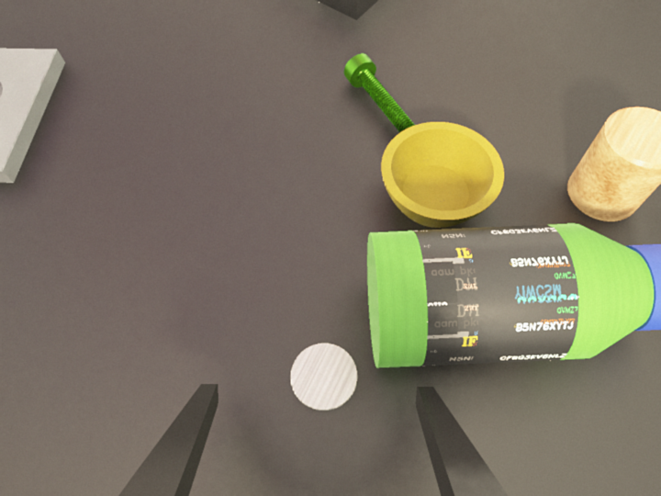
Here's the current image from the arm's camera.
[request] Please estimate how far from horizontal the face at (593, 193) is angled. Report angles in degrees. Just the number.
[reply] 90
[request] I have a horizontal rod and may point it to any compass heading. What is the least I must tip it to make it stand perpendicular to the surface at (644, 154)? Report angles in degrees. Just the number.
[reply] 90
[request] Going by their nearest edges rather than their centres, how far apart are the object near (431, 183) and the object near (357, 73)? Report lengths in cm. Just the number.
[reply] 0.8
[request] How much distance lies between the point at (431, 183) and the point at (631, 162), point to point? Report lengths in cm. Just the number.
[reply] 7.8
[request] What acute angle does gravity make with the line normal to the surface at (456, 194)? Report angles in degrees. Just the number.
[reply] 0
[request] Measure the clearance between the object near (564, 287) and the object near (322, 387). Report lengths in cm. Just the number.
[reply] 0.8
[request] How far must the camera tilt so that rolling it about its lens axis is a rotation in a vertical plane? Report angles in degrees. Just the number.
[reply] 61
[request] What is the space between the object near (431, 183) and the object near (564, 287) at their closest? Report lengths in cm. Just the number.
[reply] 1.0
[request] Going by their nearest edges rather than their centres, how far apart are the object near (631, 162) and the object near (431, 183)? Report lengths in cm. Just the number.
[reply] 3.4
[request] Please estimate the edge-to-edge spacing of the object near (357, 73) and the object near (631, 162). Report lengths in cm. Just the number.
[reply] 7.2
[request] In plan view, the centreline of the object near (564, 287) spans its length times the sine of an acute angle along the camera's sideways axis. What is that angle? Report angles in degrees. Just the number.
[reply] 89
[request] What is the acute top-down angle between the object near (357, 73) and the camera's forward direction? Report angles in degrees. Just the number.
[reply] 26
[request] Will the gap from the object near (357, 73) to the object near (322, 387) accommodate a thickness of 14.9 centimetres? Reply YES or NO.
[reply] NO
